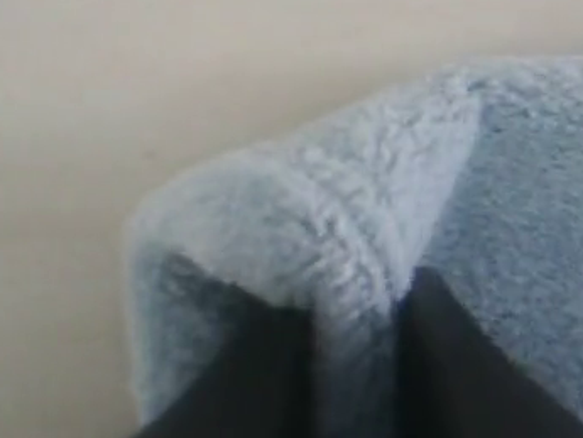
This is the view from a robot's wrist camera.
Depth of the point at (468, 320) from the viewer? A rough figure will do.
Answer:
10 centimeters
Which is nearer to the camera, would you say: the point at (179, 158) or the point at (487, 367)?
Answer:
the point at (487, 367)
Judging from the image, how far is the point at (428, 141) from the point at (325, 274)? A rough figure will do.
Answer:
3 centimeters
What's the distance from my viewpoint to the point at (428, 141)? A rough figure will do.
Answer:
13 centimeters
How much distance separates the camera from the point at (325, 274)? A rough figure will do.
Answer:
11 centimeters
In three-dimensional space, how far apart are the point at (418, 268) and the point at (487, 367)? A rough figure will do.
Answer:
3 centimeters
